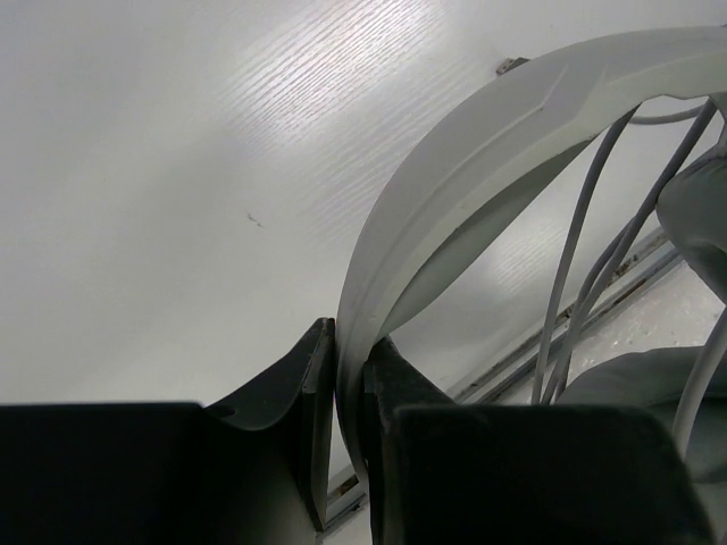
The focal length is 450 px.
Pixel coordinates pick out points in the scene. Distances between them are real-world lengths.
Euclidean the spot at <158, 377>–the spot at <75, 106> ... 0.191 metres
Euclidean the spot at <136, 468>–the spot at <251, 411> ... 0.042 metres
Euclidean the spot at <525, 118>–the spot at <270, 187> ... 0.244 metres
